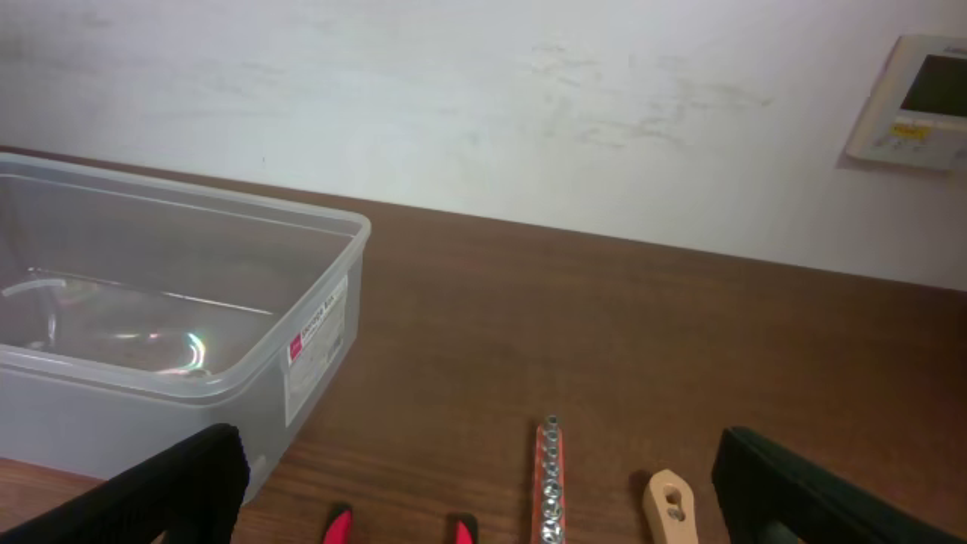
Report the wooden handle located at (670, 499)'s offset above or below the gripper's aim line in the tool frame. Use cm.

Down by 16.7 cm

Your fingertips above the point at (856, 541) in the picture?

Yep

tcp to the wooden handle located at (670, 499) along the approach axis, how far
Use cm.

About 13.1 cm

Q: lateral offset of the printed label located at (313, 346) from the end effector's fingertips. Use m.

Left by 0.095 m

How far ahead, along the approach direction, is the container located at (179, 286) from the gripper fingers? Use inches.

About 11.3 in

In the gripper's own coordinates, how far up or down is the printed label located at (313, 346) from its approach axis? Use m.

Down by 0.084 m

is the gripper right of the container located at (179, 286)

Yep

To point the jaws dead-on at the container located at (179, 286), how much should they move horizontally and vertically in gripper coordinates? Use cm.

Left by 25.1 cm / down by 10.9 cm

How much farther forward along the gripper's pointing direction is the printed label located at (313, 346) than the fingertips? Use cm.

About 16.3 cm

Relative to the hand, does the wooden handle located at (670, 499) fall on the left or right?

Right

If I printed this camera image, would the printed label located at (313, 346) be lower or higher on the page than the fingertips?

Higher

